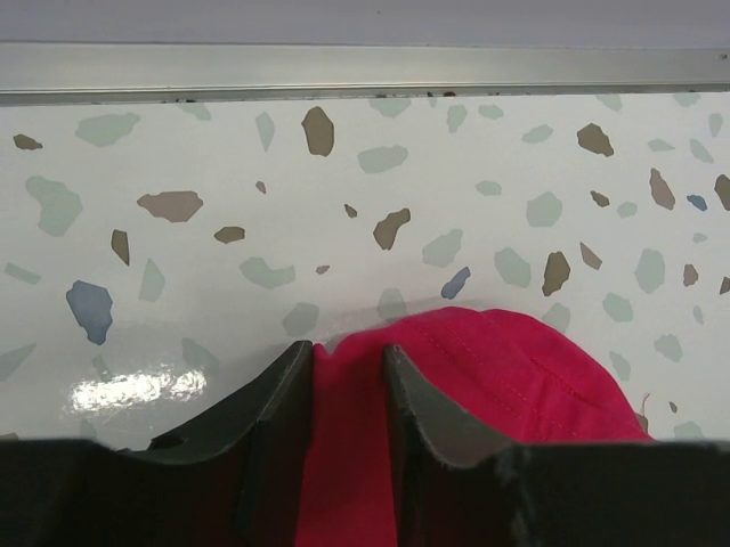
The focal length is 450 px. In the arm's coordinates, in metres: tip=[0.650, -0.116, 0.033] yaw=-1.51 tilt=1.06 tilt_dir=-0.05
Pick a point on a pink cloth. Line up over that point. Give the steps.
Pink cloth: pixel (513, 377)
Where the gripper would land: (346, 350)
Offset right in the picture ≈ 0.061 m
Offset up in the picture ≈ -0.009 m
Picture right, in the arm's axes = (cos(yaw), sin(yaw)) = (cos(-1.51), sin(-1.51)) = (0.061, -0.998)
Picture up, in the arm's axes = (-sin(yaw), cos(yaw)) = (0.998, 0.061)
Move = offset right × picture right + offset up × picture up = 0.061 × (0.061, -0.998) + (-0.009) × (0.998, 0.061) = (-0.005, -0.061) m
Goal = tip + move = (0.650, -0.116) + (-0.005, -0.061) = (0.645, -0.177) m
Length of the move = √((-0.005)² + (-0.061)²) = 0.061 m
Lined up before moving (within 0.02 m)? 0.061 ≥ 0.02, so no
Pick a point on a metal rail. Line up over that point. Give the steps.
Metal rail: pixel (343, 68)
Where the gripper would land: (346, 350)
Offset right in the picture ≈ -0.001 m
Offset up in the picture ≈ 0.122 m
Picture right, in the arm's axes = (cos(yaw), sin(yaw)) = (cos(-1.51), sin(-1.51)) = (0.061, -0.998)
Picture up, in the arm's axes = (-sin(yaw), cos(yaw)) = (0.998, 0.061)
Move = offset right × picture right + offset up × picture up = -0.001 × (0.061, -0.998) + 0.122 × (0.998, 0.061) = (0.122, 0.008) m
Goal = tip + move = (0.650, -0.116) + (0.122, 0.008) = (0.772, -0.108) m
Length of the move = √(0.122² + 0.008²) = 0.122 m
Lined up before moving (within 0.02 m)? 0.122 ≥ 0.02, so no
